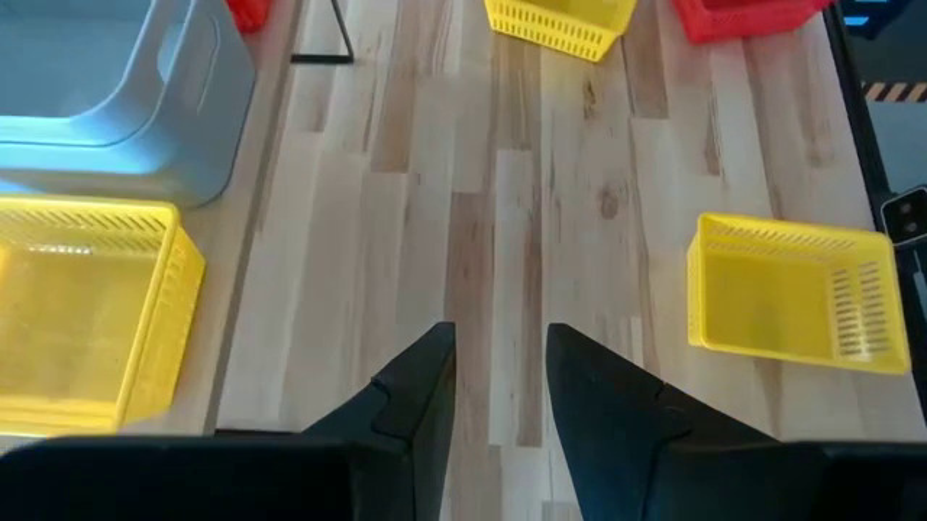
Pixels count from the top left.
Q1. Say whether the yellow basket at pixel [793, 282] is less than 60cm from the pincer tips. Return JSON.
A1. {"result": true}

